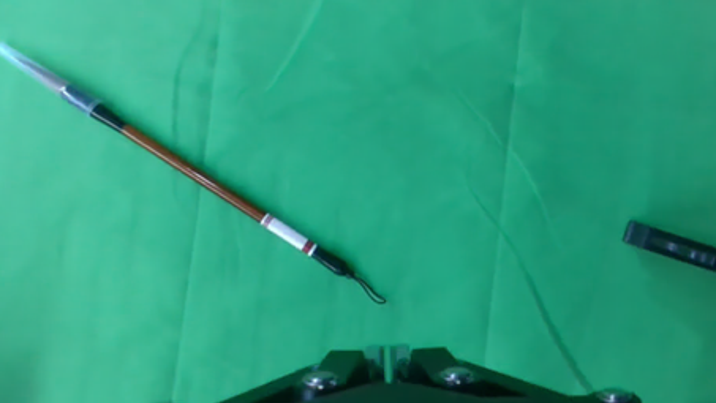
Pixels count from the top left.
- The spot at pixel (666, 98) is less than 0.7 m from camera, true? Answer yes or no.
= yes
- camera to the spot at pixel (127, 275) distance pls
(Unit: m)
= 0.436
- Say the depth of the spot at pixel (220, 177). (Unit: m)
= 0.430
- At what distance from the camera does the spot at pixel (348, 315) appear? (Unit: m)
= 0.430
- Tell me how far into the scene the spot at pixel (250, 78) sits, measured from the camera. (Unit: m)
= 0.427
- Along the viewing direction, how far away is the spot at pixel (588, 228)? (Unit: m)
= 0.421
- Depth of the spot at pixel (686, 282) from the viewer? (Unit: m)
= 0.420
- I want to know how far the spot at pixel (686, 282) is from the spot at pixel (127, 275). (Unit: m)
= 0.332
